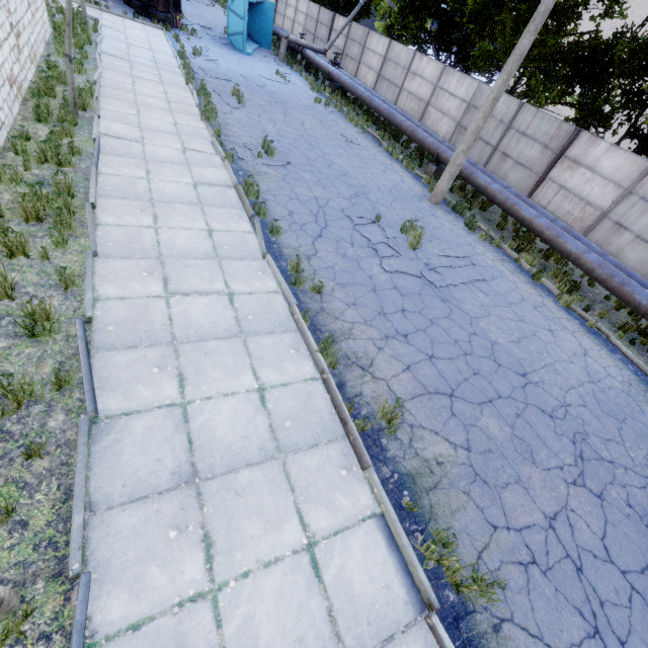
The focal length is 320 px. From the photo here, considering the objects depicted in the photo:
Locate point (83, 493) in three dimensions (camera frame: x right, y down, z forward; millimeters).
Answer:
(-2299, 1621, 3098)

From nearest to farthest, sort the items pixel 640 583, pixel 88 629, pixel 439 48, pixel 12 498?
pixel 88 629
pixel 12 498
pixel 640 583
pixel 439 48

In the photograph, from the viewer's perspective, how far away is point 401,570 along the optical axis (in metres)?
3.55

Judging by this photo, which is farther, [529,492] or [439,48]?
[439,48]

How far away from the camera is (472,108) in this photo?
16016 millimetres

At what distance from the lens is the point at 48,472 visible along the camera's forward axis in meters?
3.24

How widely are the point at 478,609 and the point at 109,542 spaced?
12.8 ft

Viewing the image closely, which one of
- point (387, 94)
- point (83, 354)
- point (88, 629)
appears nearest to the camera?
point (88, 629)

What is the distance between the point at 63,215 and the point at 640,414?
12.3 metres

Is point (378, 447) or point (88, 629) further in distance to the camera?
point (378, 447)

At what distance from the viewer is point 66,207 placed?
231 inches

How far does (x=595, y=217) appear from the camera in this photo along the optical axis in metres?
12.2

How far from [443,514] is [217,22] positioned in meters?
39.1

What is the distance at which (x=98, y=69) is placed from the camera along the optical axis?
11055mm

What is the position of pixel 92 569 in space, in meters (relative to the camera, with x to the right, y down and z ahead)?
(-2.05, 2.17, 2.87)

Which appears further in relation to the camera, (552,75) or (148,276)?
(552,75)

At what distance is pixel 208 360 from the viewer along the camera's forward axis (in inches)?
184

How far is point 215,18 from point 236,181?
33134 millimetres

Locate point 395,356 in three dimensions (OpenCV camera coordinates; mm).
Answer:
(1314, 606, 5965)

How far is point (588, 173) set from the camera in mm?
12250

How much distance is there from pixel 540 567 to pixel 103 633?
480 cm

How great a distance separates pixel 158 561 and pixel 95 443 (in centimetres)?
140

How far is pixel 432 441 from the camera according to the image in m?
4.92
